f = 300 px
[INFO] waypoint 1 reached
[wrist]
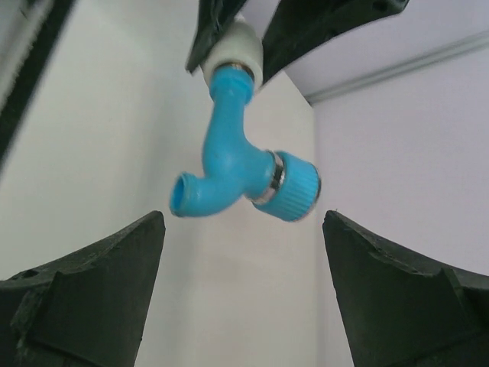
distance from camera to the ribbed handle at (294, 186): 6.6 in
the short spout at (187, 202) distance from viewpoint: 5.3 in
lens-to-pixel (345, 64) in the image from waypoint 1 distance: 34.7 in
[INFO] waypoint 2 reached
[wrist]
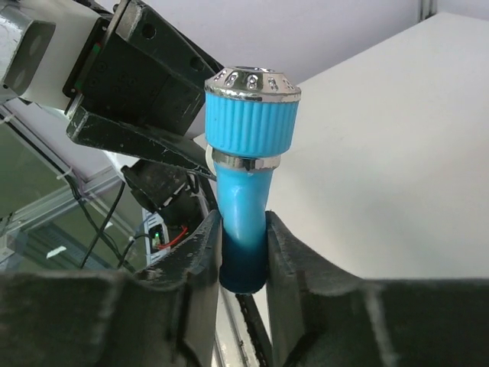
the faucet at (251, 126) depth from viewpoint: 4.0 in
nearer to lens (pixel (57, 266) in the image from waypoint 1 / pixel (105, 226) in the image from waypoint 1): pixel (57, 266) in the image from waypoint 1
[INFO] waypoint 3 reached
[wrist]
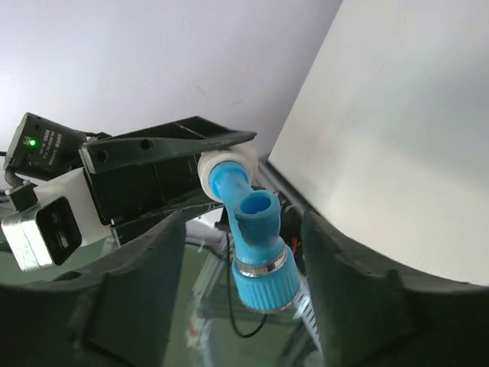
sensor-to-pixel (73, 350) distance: 2.2 in
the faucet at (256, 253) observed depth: 5.4 in
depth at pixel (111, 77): 26.7 in
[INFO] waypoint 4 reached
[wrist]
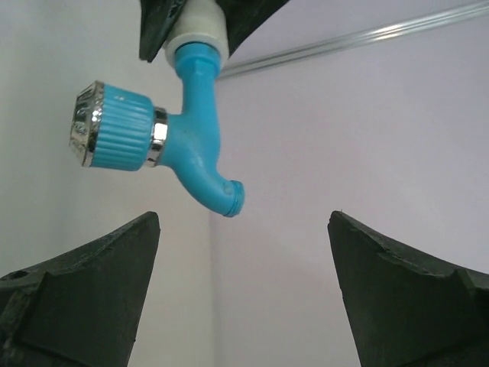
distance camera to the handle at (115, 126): 5.1 in
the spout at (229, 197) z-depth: 6.0 in
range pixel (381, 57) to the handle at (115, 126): 35.9 in
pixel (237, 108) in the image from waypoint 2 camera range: 4.0 in
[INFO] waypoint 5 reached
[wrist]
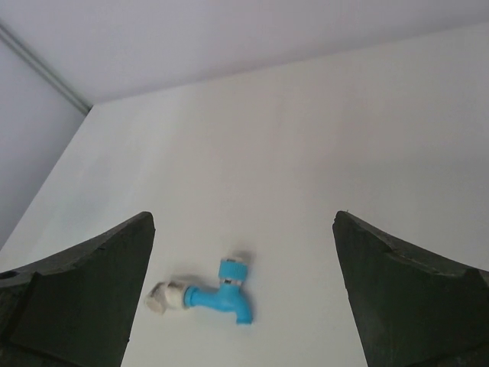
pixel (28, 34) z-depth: 29.2 in
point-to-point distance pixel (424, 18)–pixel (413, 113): 8.4 in
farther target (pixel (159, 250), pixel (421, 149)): pixel (159, 250)
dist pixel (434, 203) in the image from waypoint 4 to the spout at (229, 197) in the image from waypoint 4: 27.9 in
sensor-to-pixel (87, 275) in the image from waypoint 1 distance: 3.0 in
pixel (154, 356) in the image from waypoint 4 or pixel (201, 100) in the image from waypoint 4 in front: pixel (201, 100) in the image from waypoint 4
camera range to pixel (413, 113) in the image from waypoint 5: 18.0 in
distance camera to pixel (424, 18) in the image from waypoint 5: 20.9 in
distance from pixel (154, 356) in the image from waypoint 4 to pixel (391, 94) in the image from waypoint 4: 32.4 in
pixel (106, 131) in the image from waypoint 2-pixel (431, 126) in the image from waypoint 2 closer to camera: pixel (106, 131) in the image from waypoint 2
